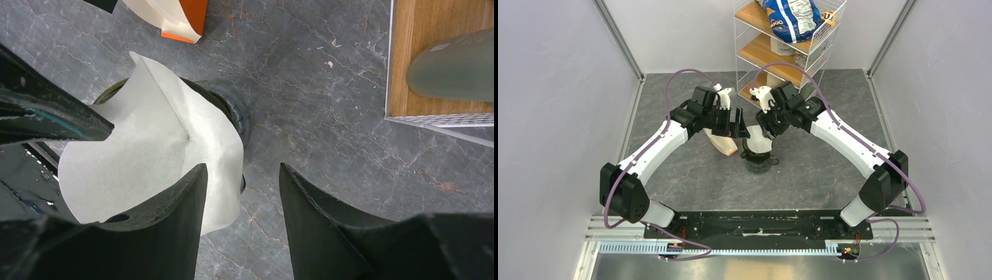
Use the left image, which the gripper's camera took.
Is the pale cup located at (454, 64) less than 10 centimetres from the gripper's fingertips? no
